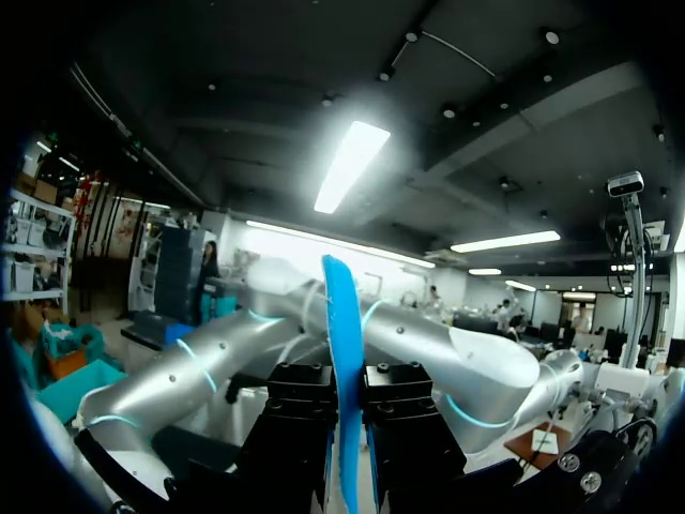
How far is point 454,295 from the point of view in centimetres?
557.5

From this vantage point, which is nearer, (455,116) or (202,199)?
(455,116)

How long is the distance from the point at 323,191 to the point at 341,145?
1.002 m

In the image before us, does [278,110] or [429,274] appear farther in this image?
[429,274]

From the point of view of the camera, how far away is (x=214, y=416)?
1.091 metres

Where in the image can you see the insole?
[343,365]

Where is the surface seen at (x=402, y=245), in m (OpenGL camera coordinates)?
(1.348, 0.447, -5.556)

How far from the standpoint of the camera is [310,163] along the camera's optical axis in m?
3.365

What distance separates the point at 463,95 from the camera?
1468 millimetres

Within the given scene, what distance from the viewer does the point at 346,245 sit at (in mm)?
5705

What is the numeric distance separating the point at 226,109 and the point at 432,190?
3.232 metres

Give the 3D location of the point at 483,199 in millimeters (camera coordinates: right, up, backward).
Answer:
(2008, 957, -2870)

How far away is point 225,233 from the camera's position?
5442 millimetres

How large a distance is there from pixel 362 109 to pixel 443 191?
1.830m

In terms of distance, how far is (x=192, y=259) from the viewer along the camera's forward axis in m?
1.452

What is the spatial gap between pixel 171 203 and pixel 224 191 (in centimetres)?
151.2

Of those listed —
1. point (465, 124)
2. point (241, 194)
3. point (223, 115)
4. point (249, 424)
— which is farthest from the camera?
point (241, 194)

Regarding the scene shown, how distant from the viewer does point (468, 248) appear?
3.856 metres
